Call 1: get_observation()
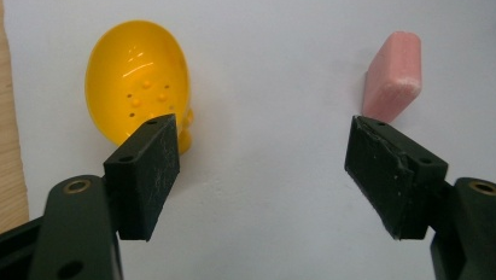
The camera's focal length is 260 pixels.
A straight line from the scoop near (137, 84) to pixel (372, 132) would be 197 millimetres long.
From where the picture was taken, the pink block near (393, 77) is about 214 millimetres away.
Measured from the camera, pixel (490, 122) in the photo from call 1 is 264 millimetres away.
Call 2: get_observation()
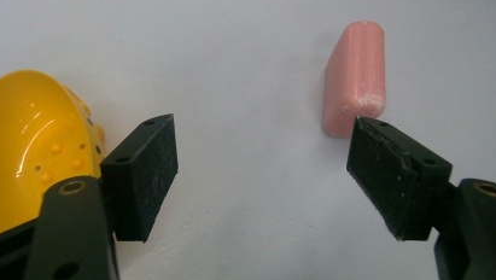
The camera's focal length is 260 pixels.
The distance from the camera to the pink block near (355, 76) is 176 millimetres.
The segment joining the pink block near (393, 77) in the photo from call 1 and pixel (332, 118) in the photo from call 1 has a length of 61 millimetres.
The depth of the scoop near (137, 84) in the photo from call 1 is 225 millimetres.
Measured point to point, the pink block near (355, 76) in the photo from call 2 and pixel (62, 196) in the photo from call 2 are 172 millimetres apart.
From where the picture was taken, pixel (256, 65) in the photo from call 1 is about 280 millimetres away.
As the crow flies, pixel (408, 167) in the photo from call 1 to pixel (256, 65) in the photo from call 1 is 226 millimetres.
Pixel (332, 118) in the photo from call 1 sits 253 millimetres from the camera.
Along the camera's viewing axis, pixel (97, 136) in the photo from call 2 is 166 millimetres out.
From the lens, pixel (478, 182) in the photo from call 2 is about 70 millimetres away.
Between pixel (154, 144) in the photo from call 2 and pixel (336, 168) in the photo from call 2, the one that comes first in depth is pixel (154, 144) in the photo from call 2.
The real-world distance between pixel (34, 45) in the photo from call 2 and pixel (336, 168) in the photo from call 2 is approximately 294 millimetres.
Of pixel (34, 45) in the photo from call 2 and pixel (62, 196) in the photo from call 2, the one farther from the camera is pixel (34, 45) in the photo from call 2.
